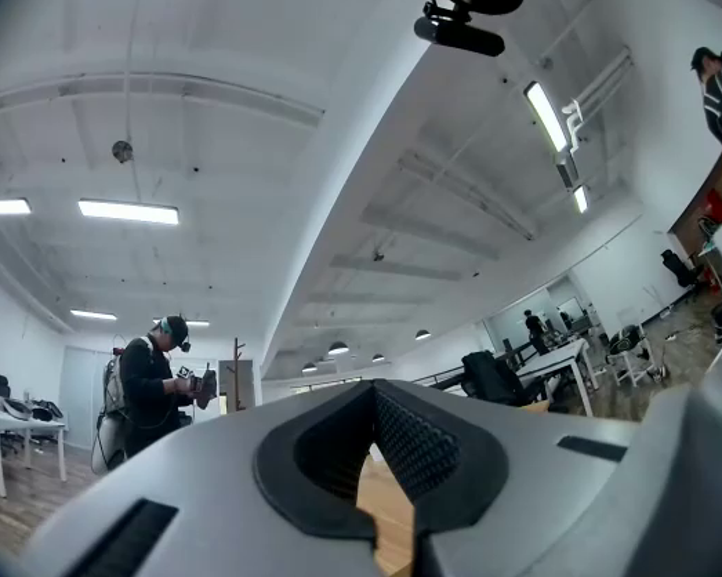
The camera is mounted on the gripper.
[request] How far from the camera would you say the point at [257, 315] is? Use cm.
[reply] 500.7 centimeters.
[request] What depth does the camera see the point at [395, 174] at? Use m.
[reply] 2.467 meters.
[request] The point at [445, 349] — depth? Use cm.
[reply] 597.5 centimeters.
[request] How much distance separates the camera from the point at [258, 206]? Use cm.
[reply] 246.8 centimeters.
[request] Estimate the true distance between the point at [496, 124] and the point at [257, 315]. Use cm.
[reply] 596.4 centimeters.
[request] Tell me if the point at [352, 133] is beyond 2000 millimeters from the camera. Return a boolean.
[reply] False
